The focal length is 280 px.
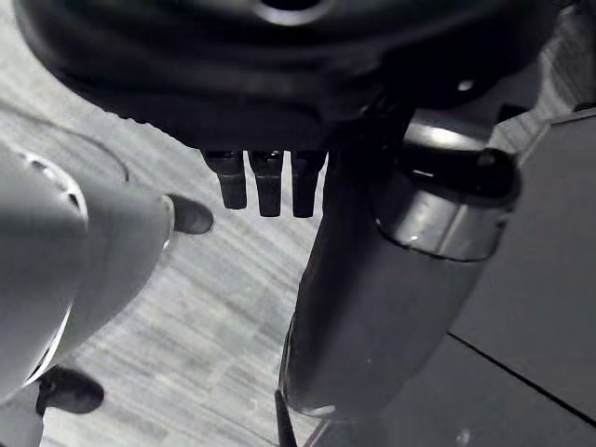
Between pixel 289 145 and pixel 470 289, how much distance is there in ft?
0.18

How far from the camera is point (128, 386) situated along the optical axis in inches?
23.39

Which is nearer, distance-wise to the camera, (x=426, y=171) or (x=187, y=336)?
(x=426, y=171)

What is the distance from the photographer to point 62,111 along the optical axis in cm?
49.7

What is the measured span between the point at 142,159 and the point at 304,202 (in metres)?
0.51

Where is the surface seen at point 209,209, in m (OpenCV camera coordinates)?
(-0.205, -0.052, 0.575)

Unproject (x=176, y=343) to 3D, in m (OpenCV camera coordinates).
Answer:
(-0.286, 0.231, 0.602)

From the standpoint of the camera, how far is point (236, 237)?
595 mm

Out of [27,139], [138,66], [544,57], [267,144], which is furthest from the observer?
[544,57]

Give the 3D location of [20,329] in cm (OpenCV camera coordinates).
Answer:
(-15.6, 5.1, 15.0)

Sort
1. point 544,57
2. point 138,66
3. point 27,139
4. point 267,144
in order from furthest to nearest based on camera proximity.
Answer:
1. point 544,57
2. point 27,139
3. point 267,144
4. point 138,66

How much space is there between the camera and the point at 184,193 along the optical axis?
55.9 cm

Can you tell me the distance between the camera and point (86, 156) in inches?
20.27

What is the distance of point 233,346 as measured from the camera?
63.0cm

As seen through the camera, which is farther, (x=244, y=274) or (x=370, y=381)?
(x=244, y=274)

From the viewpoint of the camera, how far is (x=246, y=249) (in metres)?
0.60

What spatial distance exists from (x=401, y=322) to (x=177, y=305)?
62.0 cm

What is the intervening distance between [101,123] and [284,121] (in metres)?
0.61

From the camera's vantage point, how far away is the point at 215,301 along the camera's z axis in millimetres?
607

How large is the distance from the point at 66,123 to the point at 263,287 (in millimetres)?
472

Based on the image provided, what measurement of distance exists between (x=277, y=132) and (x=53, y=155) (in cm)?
64.3

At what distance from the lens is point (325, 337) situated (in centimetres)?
7.4

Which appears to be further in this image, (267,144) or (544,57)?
(544,57)
